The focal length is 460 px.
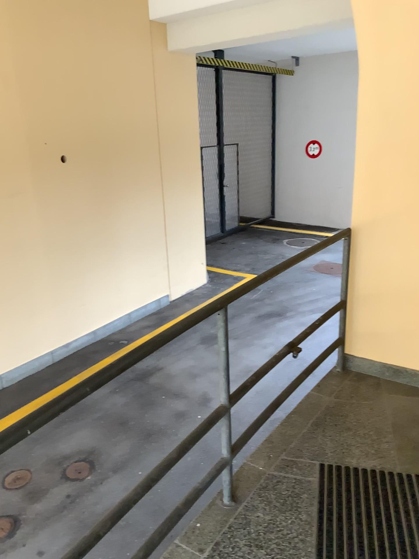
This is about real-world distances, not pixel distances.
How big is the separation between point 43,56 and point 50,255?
1.98m

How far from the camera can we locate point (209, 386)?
461cm

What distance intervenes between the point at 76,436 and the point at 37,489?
601 mm

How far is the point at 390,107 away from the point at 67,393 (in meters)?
2.24

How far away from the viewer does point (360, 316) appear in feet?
9.55

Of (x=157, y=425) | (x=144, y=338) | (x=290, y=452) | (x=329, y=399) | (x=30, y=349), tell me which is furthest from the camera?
(x=30, y=349)

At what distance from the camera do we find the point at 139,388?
14.9ft

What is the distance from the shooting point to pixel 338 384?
9.51 ft

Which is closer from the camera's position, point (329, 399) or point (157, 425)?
point (329, 399)

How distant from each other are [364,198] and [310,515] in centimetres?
170

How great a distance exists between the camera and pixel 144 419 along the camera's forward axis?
4070 mm

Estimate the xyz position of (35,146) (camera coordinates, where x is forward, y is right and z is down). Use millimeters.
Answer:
(4625, -1730, -1265)

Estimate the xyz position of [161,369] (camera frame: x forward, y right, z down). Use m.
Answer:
(4.95, -0.50, 1.02)

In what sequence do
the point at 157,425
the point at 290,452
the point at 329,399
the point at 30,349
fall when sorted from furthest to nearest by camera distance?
the point at 30,349
the point at 157,425
the point at 329,399
the point at 290,452

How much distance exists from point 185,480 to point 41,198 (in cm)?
316

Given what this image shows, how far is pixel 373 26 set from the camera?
2.44 metres

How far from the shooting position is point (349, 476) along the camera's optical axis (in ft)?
6.92

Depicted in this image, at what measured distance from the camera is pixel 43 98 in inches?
182

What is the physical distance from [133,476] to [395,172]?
2.72m

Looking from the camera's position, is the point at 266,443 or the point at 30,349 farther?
the point at 30,349

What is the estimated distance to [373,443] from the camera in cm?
232

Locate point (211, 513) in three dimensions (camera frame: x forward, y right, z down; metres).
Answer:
(1.93, 0.01, 1.00)
